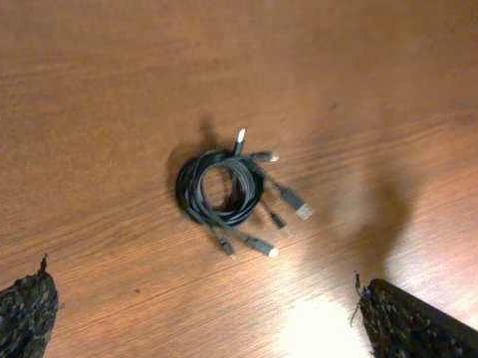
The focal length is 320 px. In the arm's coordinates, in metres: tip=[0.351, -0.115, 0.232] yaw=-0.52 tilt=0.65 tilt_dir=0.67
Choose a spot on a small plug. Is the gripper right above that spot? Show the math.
Small plug: pixel (297, 203)
Where the gripper would land: (148, 245)
Offset right in the image ≈ 0.153 m
Offset up in the image ≈ 0.045 m
Image right, in the arm's axes = (cos(yaw), sin(yaw)) = (cos(-0.52), sin(-0.52)) = (0.868, -0.497)
Image up, in the arm's axes = (-sin(yaw), cos(yaw)) = (0.497, 0.868)
Move = offset right × image right + offset up × image up = 0.153 × (0.868, -0.497) + 0.045 × (0.497, 0.868) = (0.155, -0.037) m
Target = tip + move = (0.351, -0.115) + (0.155, -0.037) = (0.506, -0.152) m
Length of the move = √(0.155² + (-0.037)²) = 0.159 m
Lined up (within 0.02 m)? 0.159 ≥ 0.02, so no
